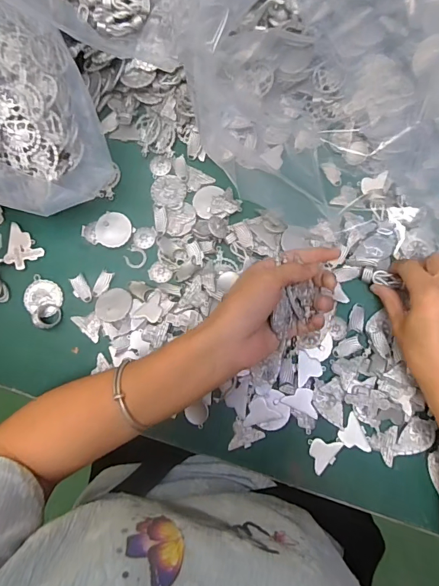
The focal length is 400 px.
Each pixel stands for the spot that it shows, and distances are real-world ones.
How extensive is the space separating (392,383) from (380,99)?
278 mm

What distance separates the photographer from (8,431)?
1.076 feet

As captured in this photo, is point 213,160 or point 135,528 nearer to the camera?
point 135,528

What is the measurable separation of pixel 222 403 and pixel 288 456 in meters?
0.08

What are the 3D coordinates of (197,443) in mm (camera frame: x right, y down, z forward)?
(-21, 142, 379)

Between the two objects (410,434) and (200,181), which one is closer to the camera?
(410,434)

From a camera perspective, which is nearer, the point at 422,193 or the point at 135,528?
the point at 135,528

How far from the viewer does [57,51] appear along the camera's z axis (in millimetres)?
346

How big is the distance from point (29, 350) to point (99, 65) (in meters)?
0.30

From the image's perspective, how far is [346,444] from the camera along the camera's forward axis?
0.38 m

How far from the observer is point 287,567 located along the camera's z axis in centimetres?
25.7

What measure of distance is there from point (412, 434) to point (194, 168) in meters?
0.34

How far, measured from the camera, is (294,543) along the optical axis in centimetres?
29.9

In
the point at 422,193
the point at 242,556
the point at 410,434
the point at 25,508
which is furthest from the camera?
the point at 422,193

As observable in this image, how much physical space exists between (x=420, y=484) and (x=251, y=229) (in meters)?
0.29

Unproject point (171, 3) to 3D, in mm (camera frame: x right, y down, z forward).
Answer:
(-48, -287, 398)

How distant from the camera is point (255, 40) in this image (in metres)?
0.39

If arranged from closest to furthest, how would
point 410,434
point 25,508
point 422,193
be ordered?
point 25,508, point 410,434, point 422,193

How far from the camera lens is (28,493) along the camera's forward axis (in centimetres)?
30.2

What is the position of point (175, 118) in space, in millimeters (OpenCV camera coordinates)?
(-47, -185, 426)

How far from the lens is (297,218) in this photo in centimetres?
41.6

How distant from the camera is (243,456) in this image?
1.243 ft

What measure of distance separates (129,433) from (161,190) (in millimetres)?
243
